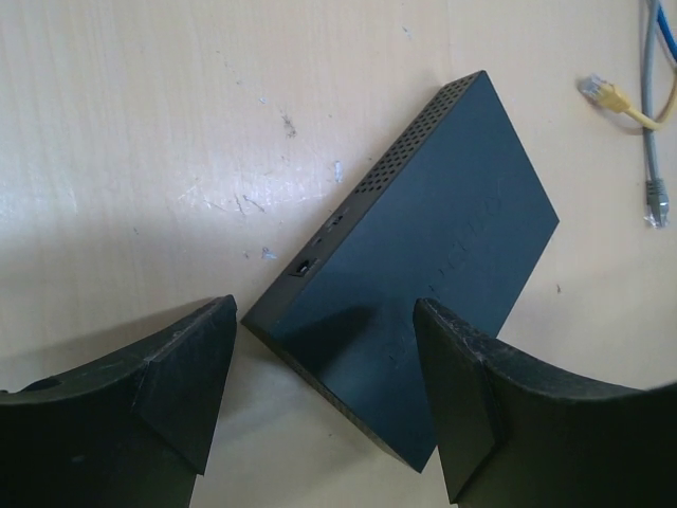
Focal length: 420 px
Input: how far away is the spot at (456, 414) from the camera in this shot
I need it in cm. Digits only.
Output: 9.7
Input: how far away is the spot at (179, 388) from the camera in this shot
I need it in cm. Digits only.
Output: 9.8
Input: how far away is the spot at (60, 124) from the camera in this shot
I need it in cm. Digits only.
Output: 12.2
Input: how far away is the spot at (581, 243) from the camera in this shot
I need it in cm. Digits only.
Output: 29.6
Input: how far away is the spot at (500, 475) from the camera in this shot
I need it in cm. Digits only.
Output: 7.4
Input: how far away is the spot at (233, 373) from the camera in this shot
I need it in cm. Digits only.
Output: 15.4
